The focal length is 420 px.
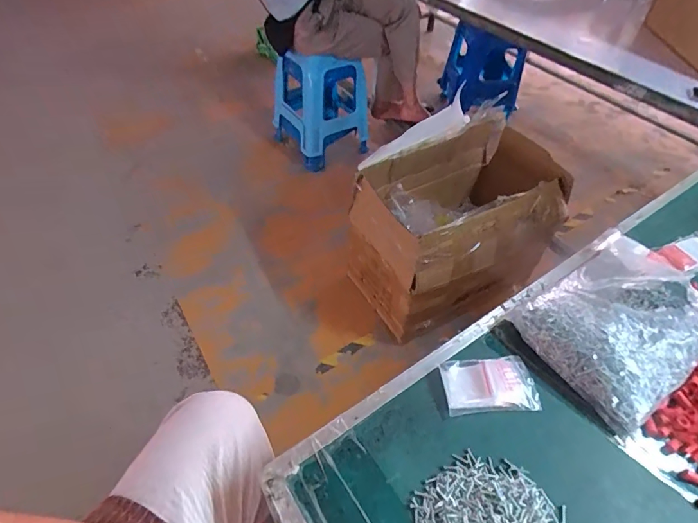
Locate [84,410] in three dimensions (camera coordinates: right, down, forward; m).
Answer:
(-0.884, 0.497, 1.411)

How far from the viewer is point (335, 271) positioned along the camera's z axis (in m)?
1.523

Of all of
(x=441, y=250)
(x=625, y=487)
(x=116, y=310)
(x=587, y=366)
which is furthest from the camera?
(x=116, y=310)

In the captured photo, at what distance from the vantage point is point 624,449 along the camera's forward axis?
19.96 inches

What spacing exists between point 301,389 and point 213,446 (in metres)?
0.833

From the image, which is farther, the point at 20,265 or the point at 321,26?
the point at 321,26

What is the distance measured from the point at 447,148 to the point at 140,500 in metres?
1.336

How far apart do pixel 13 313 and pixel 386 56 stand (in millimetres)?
1739

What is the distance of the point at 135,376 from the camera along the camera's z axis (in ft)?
4.613

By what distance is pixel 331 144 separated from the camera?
2.117 m

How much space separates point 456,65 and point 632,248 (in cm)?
196.1

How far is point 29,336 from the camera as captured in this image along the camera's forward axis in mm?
1366

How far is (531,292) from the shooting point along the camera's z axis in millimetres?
662

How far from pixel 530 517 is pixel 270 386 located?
998 mm

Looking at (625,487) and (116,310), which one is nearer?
(625,487)

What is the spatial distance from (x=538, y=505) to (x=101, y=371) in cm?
142.5

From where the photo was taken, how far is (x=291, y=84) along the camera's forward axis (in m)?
1.965

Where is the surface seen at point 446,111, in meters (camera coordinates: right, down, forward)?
(0.329, -0.507, 1.427)

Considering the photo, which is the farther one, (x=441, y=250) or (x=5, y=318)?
(x=5, y=318)

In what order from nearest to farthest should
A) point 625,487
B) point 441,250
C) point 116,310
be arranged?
1. point 625,487
2. point 441,250
3. point 116,310

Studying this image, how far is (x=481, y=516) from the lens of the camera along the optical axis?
439 mm

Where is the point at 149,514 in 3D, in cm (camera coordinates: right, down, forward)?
(-22.3, 28.2, 47.1)

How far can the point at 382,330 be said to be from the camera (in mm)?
1433
